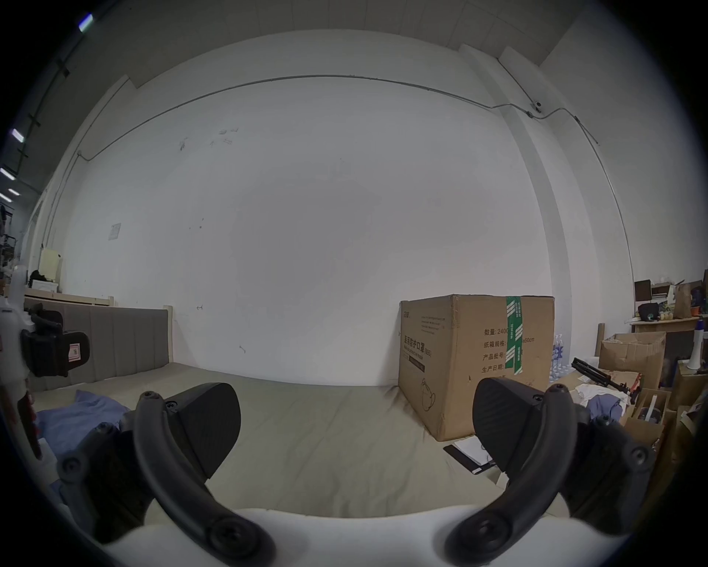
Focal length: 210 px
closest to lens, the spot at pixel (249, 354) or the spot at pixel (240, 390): The spot at pixel (240, 390).
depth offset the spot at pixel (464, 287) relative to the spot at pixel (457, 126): -200 mm.
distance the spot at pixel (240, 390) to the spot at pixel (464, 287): 1443 mm.
